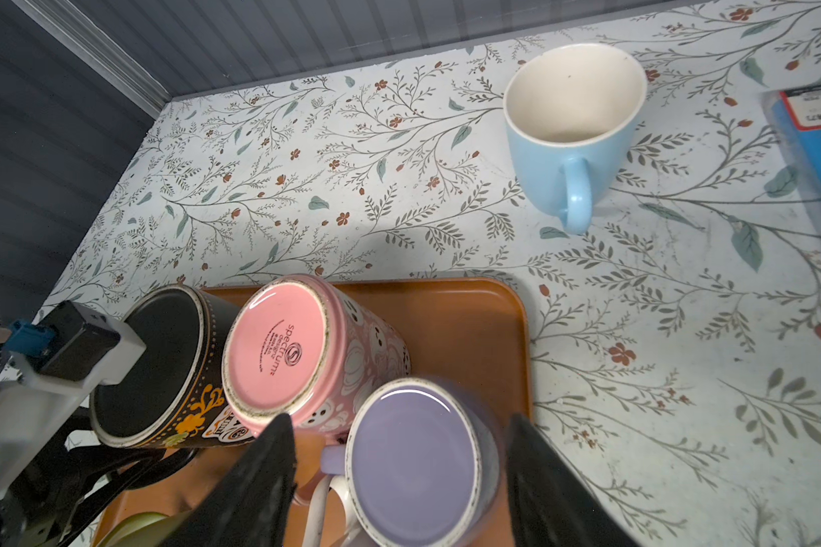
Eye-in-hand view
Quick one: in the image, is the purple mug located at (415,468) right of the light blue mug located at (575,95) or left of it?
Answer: Left
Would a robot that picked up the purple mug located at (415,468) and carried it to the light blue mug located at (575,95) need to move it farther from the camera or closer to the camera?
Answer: Farther
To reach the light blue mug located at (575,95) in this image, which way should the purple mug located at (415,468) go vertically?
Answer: Up
